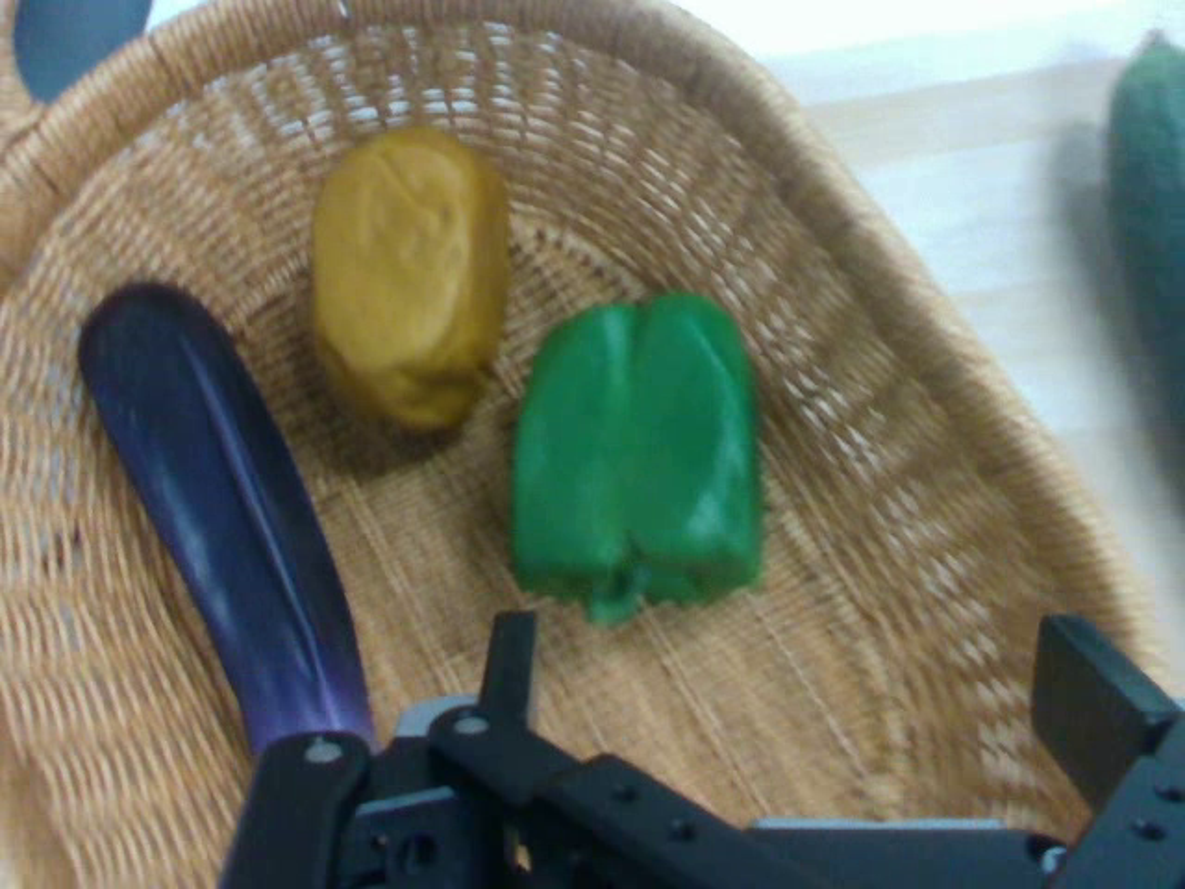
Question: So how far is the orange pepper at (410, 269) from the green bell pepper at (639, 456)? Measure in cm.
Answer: About 8.2 cm apart.

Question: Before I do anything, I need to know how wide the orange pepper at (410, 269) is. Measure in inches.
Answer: About 2.3 in.

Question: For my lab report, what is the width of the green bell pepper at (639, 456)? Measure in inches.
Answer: That'd be about 2.4 in.

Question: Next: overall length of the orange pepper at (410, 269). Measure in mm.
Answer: Somewhere around 84 mm.

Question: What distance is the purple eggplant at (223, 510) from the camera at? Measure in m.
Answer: Its depth is about 0.312 m.

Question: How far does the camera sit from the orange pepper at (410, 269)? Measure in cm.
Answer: About 30.0 cm.

